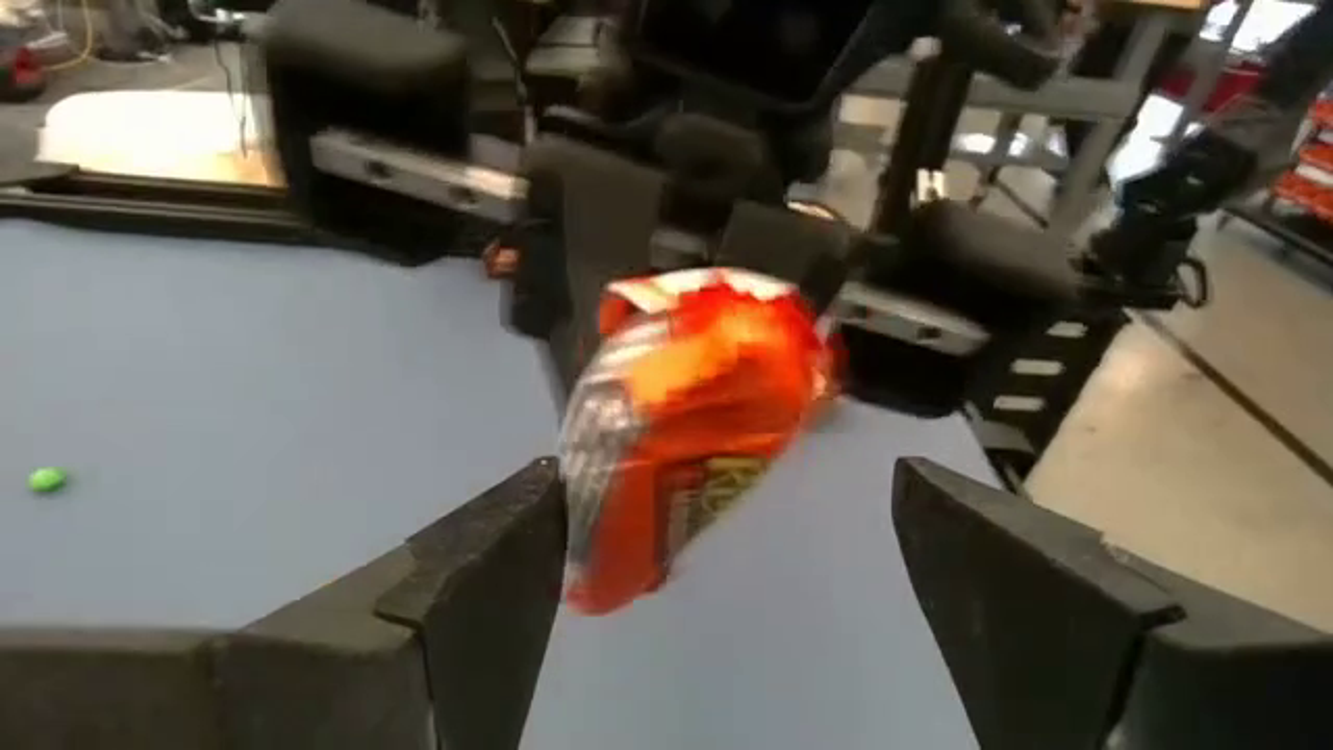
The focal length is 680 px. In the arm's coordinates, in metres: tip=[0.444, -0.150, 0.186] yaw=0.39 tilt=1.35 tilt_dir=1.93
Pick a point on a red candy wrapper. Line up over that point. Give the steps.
Red candy wrapper: at (705, 384)
Spot straight below the gripper: (734, 499)
Offset right in the image ≈ -0.010 m
Offset up in the image ≈ -0.010 m (as if seen from straight overhead; perspective puts the point's pixel above the landing spot)
Image right, in the arm's axes = (cos(yaw), sin(yaw)) = (cos(0.39), sin(0.39)) = (0.925, 0.380)
Image up, in the arm's axes = (-sin(yaw), cos(yaw)) = (-0.380, 0.925)
Move = offset right * image right + offset up * image up = -0.010 * (0.925, 0.380) + (-0.010) * (-0.380, 0.925) = (-0.005, -0.013) m
Goal = tip + move = (0.444, -0.150) + (-0.005, -0.013) = (0.439, -0.163) m
Length of the move = sqrt((-0.005)^2 + (-0.013)^2) = 0.014 m
Already lined up (within 0.02 m)? 0.014 < 0.02, so yes
